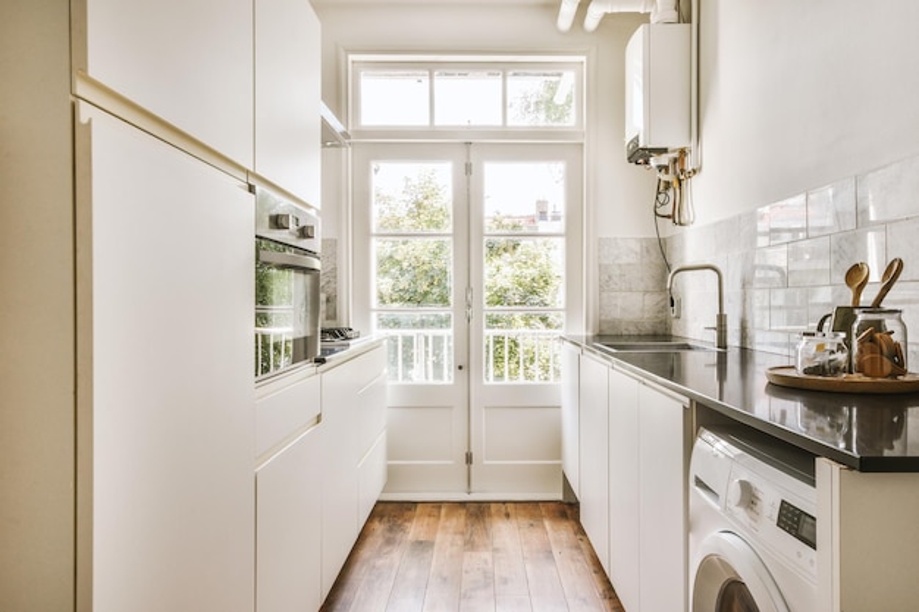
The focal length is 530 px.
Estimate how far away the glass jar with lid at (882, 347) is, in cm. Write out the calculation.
Opposite edges: (880, 308), (880, 377)
True size parallel to the image plane ≈ 14.2 cm
Size in the image = 377 − 308 = 69 px
Depth = focal length × true size ÷ size in the image = 530 × 14.2 ÷ 69 = 109.1 cm
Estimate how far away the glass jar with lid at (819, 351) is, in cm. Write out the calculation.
Opposite edges: (795, 354), (848, 354)
True size parallel to the image plane ≈ 11.1 cm
Size in the image = 848 − 795 = 53 px
Depth = focal length × true size ÷ size in the image = 530 × 11.1 ÷ 53 = 111.0 cm
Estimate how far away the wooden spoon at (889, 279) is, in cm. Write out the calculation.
Opposite edges: (900, 257), (875, 307)
True size parallel to the image plane ≈ 11.5 cm
Size in the image = √((900 − 875)² + (307 − 257)²) = 56 px
Depth = focal length × true size ÷ size in the image = 530 × 11.5 ÷ 56 = 108.8 cm
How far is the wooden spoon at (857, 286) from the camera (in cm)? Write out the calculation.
Opposite edges: (861, 261), (851, 306)
True size parallel to the image plane ≈ 10.2 cm
Size in the image = √((861 − 851)² + (306 − 261)²) = 46 px
Depth = focal length × true size ÷ size in the image = 530 × 10.2 ÷ 46 = 117.5 cm
